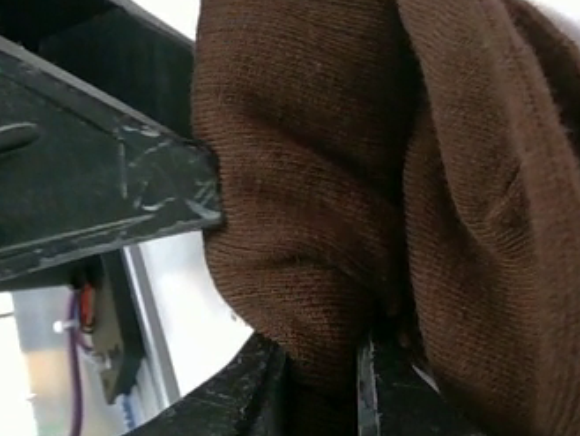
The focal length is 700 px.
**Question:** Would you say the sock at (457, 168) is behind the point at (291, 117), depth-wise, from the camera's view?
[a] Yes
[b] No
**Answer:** [b] No

